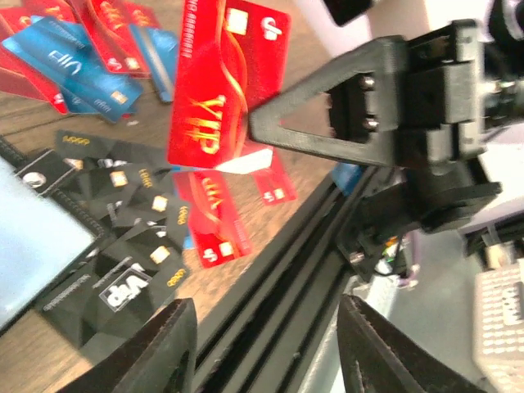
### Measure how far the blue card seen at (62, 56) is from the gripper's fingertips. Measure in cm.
approximately 25.8cm

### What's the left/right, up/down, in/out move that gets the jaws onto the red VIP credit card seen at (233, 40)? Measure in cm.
left: 1.6cm, up: 7.6cm, forward: 10.4cm

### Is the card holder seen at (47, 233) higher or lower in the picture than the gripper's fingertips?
higher

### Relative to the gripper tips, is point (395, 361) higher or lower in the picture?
lower

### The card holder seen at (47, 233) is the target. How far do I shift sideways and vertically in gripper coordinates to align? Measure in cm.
left: 12.7cm, down: 2.4cm

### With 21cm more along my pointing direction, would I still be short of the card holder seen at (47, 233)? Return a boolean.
false

